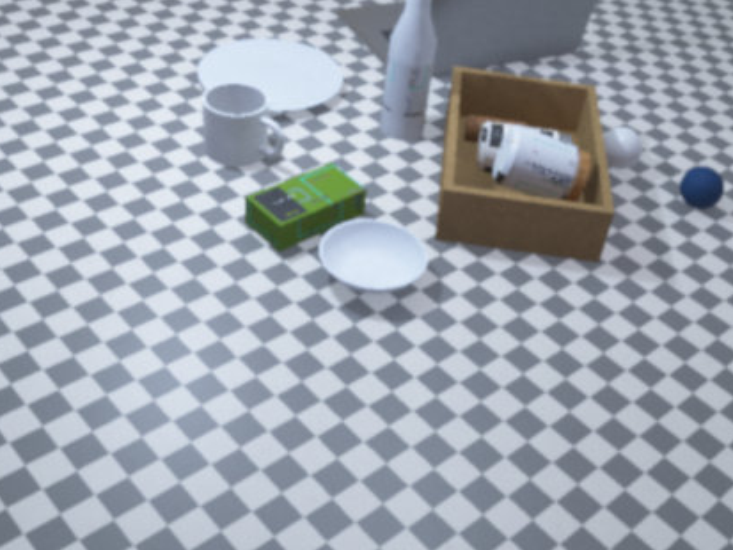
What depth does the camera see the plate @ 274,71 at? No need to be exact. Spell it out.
five feet
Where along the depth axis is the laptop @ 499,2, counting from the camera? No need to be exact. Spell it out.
five feet
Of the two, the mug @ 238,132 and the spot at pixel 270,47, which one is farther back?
the spot at pixel 270,47
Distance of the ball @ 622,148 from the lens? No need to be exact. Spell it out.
four feet
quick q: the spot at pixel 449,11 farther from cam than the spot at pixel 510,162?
yep
